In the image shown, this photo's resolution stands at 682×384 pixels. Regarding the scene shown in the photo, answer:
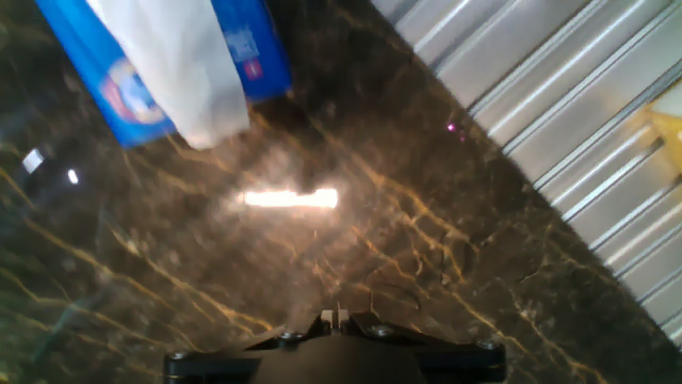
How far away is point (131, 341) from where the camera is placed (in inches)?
13.52

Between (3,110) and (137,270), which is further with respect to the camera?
(137,270)

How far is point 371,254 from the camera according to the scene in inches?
13.43

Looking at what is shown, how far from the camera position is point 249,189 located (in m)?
0.308

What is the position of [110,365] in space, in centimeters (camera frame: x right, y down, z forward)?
(-16.9, 12.8, 34.9)

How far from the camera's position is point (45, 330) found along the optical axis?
1.081ft

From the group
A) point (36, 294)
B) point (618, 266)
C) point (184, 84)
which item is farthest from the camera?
point (618, 266)

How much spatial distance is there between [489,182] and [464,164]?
0.025 meters

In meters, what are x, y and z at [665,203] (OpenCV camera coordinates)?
(0.240, 0.012, 0.361)

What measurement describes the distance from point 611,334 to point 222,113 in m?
0.368

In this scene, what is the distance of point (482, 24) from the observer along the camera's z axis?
11.30 inches

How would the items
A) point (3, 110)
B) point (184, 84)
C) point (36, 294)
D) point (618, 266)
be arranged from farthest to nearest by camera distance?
point (618, 266) > point (36, 294) > point (3, 110) > point (184, 84)

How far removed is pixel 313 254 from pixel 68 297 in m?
0.164

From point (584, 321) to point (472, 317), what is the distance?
9.8cm

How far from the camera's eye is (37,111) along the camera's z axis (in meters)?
0.270

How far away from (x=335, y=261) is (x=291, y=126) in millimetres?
104

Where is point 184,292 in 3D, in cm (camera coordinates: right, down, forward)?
(-11.0, 7.2, 33.3)

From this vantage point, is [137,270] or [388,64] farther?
[137,270]

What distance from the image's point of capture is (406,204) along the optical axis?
0.328m

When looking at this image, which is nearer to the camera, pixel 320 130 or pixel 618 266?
pixel 320 130

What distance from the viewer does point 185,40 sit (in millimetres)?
217

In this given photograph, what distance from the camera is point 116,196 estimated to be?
297 millimetres

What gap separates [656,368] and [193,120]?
1.486 feet
